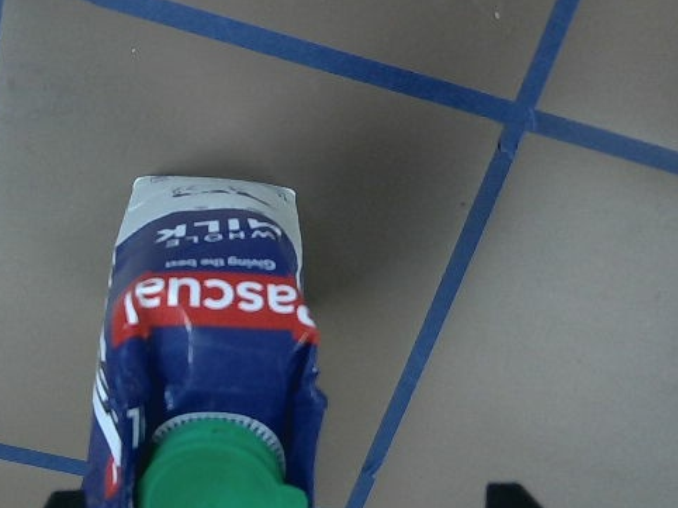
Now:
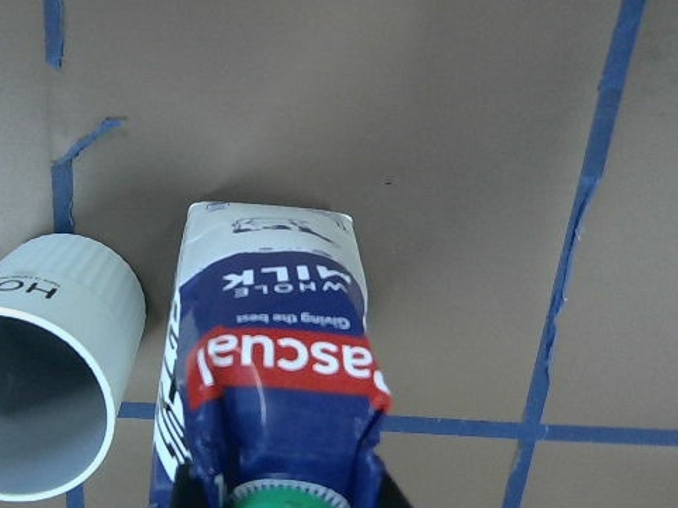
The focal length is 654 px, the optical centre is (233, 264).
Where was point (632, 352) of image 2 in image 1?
[19, 374]
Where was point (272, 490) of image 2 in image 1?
moved
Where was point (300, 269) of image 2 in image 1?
moved
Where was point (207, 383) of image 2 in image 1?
moved
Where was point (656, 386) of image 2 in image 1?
[46, 412]
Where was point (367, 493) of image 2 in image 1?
on the gripper
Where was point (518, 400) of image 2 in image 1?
out of view
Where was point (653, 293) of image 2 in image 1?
[33, 320]
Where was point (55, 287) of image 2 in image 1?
out of view
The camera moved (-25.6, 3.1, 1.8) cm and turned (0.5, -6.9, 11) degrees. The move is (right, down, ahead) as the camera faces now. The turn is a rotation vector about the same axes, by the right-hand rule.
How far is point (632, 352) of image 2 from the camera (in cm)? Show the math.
Same point in image 1: (19, 374)
Lens distortion: small
Without the rotation = (19, 374) rotated by (-0.5, 6.9, -11) degrees = (127, 407)
Disparity in x = 127 − 632 = -505 px
Pixels from centre = 127 − 233 = -106 px
Depth = (focal length × move right − pixels from centre × move ahead) ÷ disparity = (654 × (-25.6) − (-106) × 1.8) ÷ (-505) = (-16742.4 − (-190.8)) ÷ (-505) = -16551.6 ÷ (-505) = 32.8 cm
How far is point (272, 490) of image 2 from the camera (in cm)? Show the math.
Same point in image 1: it moved, so can't triangulate
Estimated depth ≈ 14.4 cm
